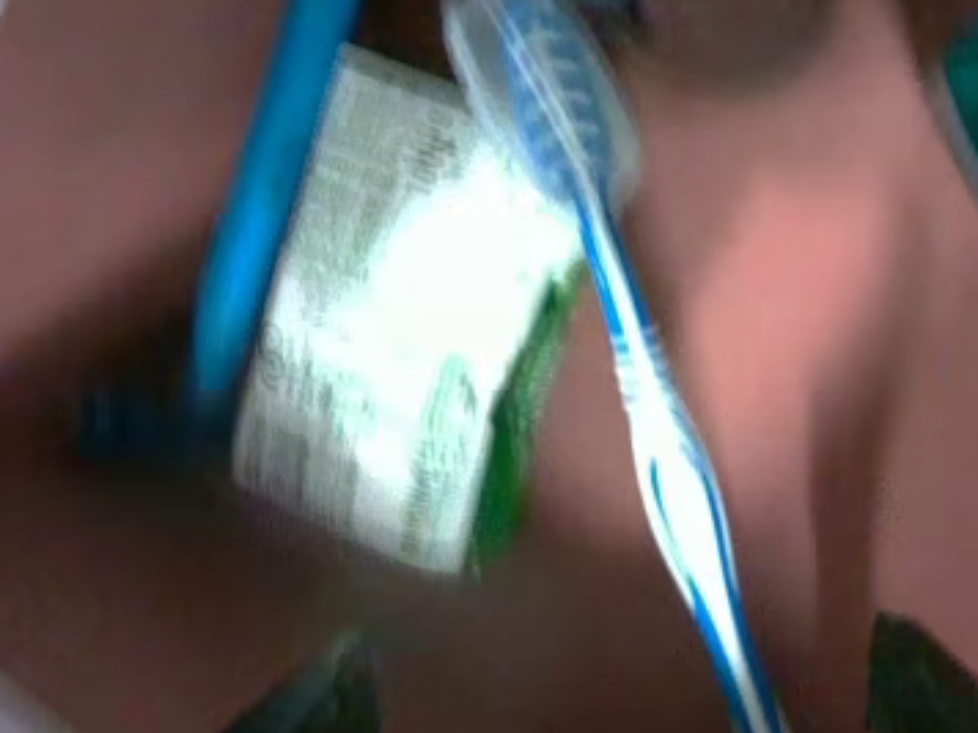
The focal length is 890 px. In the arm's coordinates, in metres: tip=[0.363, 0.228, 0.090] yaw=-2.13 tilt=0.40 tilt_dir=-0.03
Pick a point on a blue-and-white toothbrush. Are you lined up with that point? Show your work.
Blue-and-white toothbrush: at (526, 56)
Where the gripper would land: (683, 484)
Error right in the image ~ -0.021 m
Error up in the image ~ 0.077 m
Image right, in the arm's axes = (cos(yaw), sin(yaw)) = (cos(-2.13), sin(-2.13)) = (-0.531, -0.848)
Image up, in the arm's axes = (-sin(yaw), cos(yaw)) = (0.848, -0.531)
Move = error right * image right + error up * image up = -0.021 * (-0.531, -0.848) + 0.077 * (0.848, -0.531) = (0.076, -0.023) m
New position = tip + move = (0.363, 0.228) + (0.076, -0.023) = (0.439, 0.205) m
Distance to move = sqrt(0.076**2 + (-0.023)**2) = 0.079 m
Lined up (within 0.02 m)? 0.079 >= 0.02, so no
